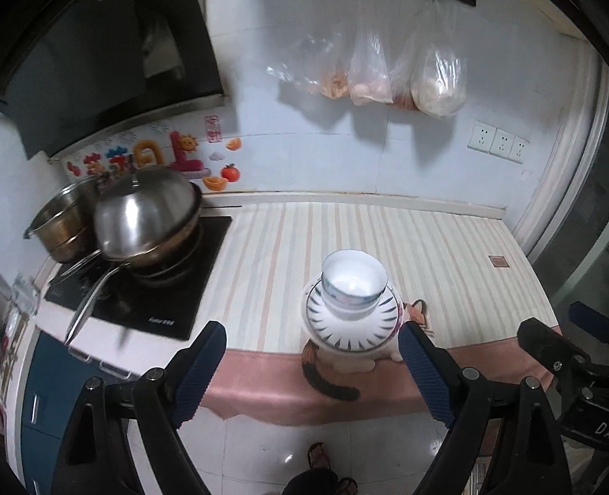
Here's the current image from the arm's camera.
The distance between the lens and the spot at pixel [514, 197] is 0.628 m.
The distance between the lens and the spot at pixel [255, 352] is 0.412 m.
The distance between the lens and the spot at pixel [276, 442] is 0.809 m.
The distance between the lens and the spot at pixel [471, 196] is 0.661 m.
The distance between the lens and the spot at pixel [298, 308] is 0.482 m.
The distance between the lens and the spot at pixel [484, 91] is 0.408 m.
